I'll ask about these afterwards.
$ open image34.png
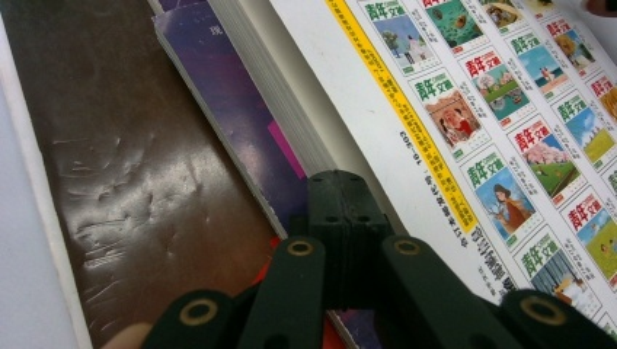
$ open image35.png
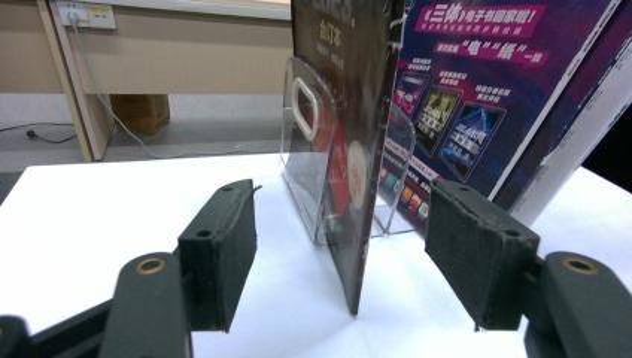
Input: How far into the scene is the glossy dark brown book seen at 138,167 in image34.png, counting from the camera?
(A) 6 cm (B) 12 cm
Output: B
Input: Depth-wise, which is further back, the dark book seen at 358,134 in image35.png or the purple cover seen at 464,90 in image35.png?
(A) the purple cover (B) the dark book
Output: A
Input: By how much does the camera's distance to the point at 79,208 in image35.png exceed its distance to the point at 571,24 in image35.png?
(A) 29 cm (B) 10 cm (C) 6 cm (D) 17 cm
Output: B
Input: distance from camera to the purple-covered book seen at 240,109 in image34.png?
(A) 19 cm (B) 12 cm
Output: B
